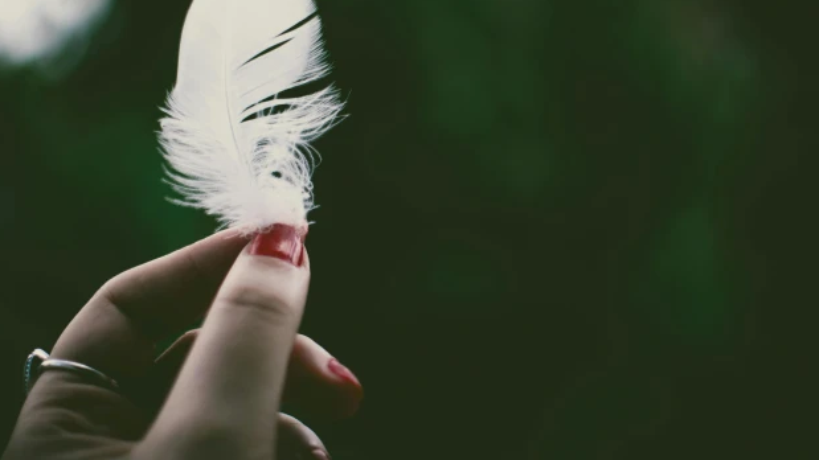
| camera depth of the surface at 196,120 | 18.1 cm |
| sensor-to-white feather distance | 18.1 cm |
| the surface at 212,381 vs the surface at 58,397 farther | the surface at 58,397 |
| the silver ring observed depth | 15.2 cm |
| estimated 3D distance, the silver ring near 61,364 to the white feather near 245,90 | 7.3 cm |
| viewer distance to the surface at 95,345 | 16.0 cm |
